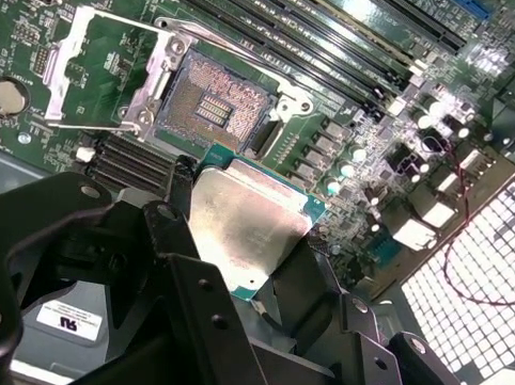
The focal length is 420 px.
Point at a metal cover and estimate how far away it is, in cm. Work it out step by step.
Pixel: (248, 218)
Edge pixels: (195, 181), (285, 257)
Size in the image = √((285 − 195)² + (257 − 181)²) = 118 px
Real size ≈ 4.2 cm
Distance from the camera = focal length × real size / size in the image = 420 × 4.2 / 118 = 14.9 cm
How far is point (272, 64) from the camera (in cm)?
23.9
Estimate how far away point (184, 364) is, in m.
0.07
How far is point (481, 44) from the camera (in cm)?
23.1
